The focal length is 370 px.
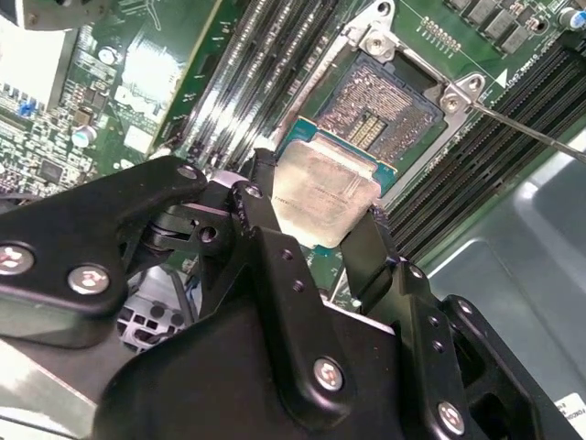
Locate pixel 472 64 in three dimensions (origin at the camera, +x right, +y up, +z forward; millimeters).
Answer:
(83, 70, 165)

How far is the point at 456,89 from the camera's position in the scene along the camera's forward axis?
0.547 feet

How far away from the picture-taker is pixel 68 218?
68 mm

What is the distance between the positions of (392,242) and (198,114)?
0.111 m

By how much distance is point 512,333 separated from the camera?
6.54 inches

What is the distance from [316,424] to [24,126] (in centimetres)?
20.8

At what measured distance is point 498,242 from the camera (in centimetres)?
19.6

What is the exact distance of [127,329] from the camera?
0.856 ft

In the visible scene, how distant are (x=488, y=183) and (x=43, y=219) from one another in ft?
0.666

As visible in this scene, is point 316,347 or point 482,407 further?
point 482,407

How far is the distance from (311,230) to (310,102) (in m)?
0.065

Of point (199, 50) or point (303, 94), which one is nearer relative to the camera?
point (199, 50)

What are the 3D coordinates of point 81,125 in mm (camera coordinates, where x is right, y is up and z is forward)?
(-107, 47, 183)

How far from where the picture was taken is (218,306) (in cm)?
9.4

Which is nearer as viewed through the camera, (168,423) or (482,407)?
(168,423)

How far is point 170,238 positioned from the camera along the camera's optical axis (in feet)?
0.327

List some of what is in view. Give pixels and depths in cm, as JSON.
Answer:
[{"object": "thin locking lever", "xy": [525, 129], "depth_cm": 13.8}, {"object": "cpu", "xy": [320, 194], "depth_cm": 14.2}]

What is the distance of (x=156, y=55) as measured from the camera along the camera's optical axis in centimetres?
16.5
